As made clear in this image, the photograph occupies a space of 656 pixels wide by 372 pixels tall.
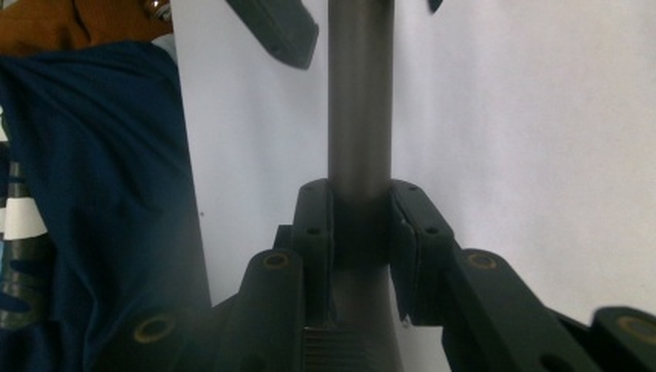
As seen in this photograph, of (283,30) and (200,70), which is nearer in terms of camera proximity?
(283,30)

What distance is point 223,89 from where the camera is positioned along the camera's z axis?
16.3 centimetres

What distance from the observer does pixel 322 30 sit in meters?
0.148

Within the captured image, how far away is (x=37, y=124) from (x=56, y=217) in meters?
0.069

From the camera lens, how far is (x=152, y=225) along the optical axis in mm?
240

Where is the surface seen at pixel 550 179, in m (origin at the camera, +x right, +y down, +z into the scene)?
(0.084, -0.003, 0.126)

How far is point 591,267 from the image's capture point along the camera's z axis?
0.123m

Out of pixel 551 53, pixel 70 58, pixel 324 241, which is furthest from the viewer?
pixel 70 58

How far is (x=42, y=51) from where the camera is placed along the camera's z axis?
0.300 m

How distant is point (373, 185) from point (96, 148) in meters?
0.230

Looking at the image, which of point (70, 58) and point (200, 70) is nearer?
point (200, 70)

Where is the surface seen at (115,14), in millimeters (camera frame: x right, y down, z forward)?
(-209, -170, 329)

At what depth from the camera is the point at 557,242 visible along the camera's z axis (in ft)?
0.413

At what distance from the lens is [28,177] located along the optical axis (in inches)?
8.63

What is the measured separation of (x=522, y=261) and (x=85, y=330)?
0.898ft

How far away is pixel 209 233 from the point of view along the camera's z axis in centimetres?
16.9

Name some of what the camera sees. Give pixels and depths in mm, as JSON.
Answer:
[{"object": "dark round handle", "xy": [359, 117], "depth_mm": 80}]
